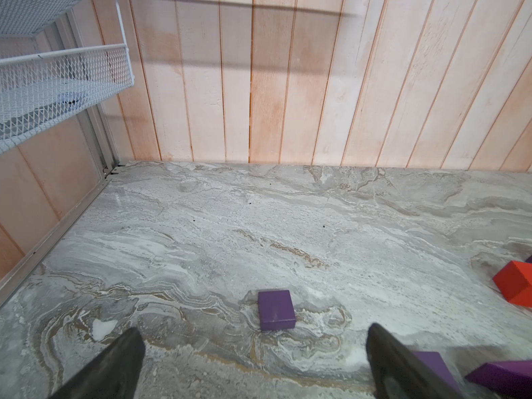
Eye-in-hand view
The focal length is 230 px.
- Need to align with the purple brick @ 432,358: what's my horizontal and vertical correction, in centimeters?
= right by 13.8, down by 9.0
- Determine whether the gripper is lined up with the purple cube @ 274,301 to a tolerance of 3.3cm.
= no
- Robot self-check: advance 9cm in gripper direction; still short of the purple brick @ 432,358?
= no
